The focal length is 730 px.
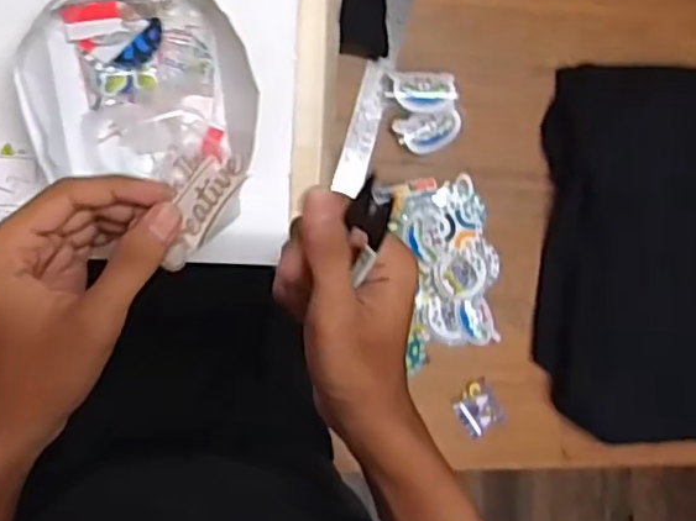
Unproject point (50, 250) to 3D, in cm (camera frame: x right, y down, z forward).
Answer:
(-14.6, -0.6, 34.1)

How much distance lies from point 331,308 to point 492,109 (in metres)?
0.47

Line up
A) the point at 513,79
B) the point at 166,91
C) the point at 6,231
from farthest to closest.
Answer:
the point at 513,79
the point at 166,91
the point at 6,231

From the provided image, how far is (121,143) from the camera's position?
0.51 m

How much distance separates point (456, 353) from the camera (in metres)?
0.76

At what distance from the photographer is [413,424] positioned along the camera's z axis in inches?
15.62

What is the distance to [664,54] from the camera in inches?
30.47

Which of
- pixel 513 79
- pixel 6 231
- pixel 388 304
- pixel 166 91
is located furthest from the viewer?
pixel 513 79

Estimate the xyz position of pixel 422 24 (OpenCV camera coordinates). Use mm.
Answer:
(76, -253, 756)

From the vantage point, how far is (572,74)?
2.527 feet

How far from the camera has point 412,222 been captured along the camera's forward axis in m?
0.74

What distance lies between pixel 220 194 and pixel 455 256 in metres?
0.44

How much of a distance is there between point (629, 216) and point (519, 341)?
170mm

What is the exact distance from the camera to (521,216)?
75.8 centimetres

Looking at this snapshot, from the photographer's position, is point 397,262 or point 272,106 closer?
point 397,262

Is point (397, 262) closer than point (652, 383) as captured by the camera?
Yes

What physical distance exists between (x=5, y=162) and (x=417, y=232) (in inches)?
15.70

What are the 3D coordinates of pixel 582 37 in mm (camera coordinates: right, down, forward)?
(243, -238, 769)

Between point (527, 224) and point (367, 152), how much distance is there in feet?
0.59

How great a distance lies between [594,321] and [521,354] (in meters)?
0.08

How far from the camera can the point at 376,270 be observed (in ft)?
1.23

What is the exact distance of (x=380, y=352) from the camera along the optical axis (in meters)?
0.37

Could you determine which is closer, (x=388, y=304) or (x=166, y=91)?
(x=388, y=304)
